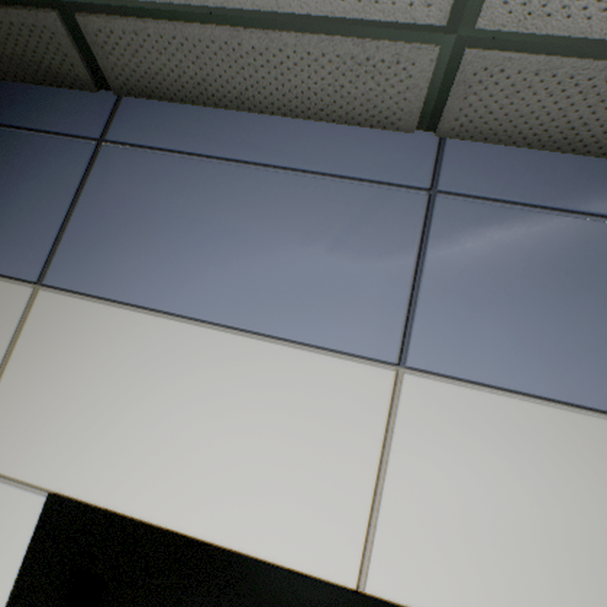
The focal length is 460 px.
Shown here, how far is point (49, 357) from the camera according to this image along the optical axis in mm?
1152

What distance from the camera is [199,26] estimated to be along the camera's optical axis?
1191mm

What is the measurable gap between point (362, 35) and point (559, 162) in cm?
63

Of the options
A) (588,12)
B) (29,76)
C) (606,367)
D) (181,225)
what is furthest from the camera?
(29,76)

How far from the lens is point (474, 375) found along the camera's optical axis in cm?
113

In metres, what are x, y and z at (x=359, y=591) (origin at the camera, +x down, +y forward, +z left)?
(0.60, 0.96, -0.11)

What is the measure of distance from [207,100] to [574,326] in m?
1.17

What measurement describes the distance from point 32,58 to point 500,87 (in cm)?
135

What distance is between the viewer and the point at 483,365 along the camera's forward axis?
1.14m

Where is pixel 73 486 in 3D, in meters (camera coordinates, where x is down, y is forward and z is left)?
(0.44, 1.03, 0.55)

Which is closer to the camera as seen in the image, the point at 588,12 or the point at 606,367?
the point at 588,12

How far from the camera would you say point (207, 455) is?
106cm

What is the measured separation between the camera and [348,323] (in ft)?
3.88

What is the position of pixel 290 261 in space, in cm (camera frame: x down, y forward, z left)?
(-11, 125, 4)

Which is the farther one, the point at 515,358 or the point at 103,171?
the point at 103,171

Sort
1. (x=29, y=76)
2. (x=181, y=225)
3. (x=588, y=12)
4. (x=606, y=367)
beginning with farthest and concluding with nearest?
(x=29, y=76), (x=181, y=225), (x=606, y=367), (x=588, y=12)

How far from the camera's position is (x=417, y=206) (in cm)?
130

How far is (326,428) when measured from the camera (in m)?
1.09

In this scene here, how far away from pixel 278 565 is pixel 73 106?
1476 mm

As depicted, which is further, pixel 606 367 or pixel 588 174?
pixel 588 174

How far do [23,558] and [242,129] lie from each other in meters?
1.27

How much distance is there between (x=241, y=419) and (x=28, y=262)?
0.77 meters

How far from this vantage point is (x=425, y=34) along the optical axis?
1.12m
